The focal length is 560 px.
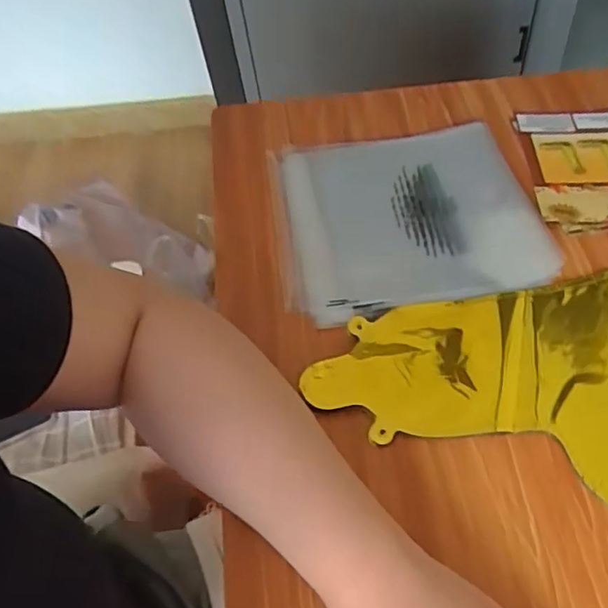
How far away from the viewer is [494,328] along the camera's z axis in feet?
1.385

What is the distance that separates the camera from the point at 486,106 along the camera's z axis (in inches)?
23.55

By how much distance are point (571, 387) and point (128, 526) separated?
0.428 meters

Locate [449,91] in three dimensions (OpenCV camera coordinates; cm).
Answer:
(15.9, -22.5, 61.8)

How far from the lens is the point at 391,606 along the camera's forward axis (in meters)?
0.271

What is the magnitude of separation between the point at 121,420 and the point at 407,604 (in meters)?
0.571

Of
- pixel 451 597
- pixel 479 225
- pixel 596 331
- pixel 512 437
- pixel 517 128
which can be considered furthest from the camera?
pixel 517 128

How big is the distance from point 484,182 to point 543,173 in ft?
0.225

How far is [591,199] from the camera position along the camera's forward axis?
495 mm

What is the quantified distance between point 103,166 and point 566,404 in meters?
1.680

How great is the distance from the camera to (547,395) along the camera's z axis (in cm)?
38.7

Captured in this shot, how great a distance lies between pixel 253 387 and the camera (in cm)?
34.2

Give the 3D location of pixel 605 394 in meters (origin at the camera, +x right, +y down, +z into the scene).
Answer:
(0.222, 0.066, 0.382)

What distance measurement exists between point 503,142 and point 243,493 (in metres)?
0.429

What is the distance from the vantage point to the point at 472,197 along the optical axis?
1.637ft

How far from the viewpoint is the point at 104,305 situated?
36.7 centimetres

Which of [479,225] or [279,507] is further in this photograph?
[479,225]

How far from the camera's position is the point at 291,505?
312mm

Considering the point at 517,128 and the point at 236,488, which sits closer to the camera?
the point at 236,488

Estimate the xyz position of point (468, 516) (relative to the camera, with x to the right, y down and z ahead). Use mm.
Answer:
(107, 138, 342)

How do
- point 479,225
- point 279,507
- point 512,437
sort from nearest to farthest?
point 279,507 → point 512,437 → point 479,225

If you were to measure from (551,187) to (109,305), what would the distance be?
390 mm
